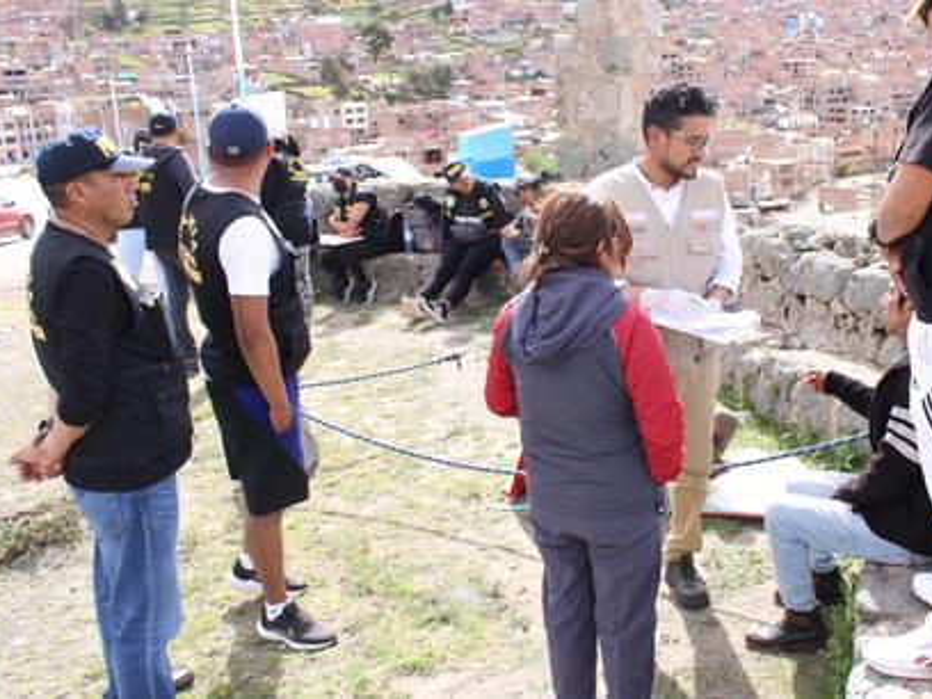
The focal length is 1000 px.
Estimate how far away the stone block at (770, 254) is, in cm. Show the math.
Edge pixels: (744, 233), (795, 262)
True size ~ 32.5 cm
Apparent size = sqrt((795 - 744)**2 + (262 - 233)**2) = 59 px
Depth = focal length * true size / apparent size = 1000 * 32.5 / 59 = 550.8 cm
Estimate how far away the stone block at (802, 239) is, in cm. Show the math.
Edge pixels: (783, 235), (821, 236)
True size ~ 20.8 cm
Apparent size = sqrt((821 - 783)**2 + (236 - 235)**2) = 38 px
Depth = focal length * true size / apparent size = 1000 * 20.8 / 38 = 547.4 cm
